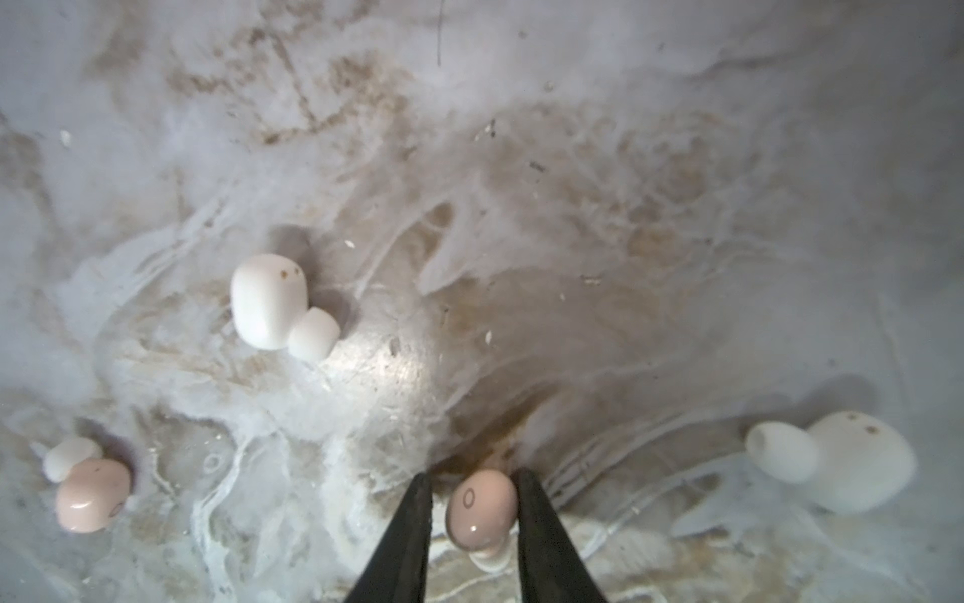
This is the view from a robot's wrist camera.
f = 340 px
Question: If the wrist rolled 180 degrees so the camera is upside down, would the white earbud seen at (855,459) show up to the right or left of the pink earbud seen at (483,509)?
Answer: left

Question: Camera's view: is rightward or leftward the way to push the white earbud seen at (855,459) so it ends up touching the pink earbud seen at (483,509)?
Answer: leftward

